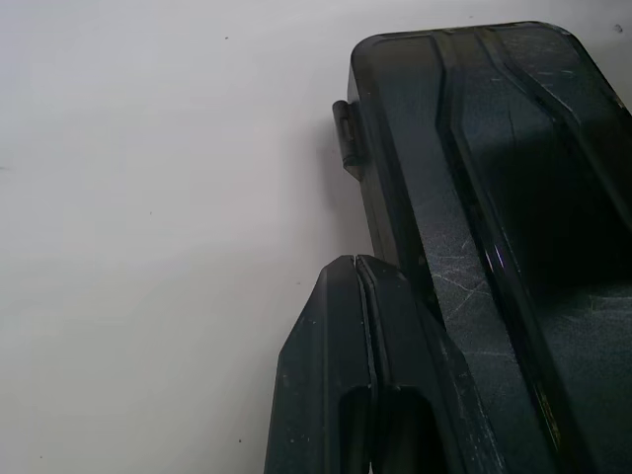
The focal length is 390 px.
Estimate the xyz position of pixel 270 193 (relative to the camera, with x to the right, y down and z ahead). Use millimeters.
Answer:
(-16, -15, 133)

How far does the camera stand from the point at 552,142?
104mm

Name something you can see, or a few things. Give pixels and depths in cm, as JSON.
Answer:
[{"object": "lid", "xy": [493, 197], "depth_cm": 9.4}]

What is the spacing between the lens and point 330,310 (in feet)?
0.227

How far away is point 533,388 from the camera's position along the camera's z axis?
0.075 metres

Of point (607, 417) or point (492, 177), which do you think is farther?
point (492, 177)

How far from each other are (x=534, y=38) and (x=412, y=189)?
0.075 metres

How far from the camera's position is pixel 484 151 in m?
0.102

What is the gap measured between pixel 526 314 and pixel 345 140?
69mm

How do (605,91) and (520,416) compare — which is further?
(605,91)

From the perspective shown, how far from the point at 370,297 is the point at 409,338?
0.012 metres

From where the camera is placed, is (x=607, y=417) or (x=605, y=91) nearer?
(x=607, y=417)

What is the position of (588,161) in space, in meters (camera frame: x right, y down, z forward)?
(0.072, -0.020, 0.101)

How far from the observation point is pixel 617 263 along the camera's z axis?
0.084m

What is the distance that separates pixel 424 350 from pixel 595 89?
4.07 inches

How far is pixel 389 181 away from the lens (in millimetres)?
99

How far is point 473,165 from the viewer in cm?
10.0

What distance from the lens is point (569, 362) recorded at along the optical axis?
3.01 inches
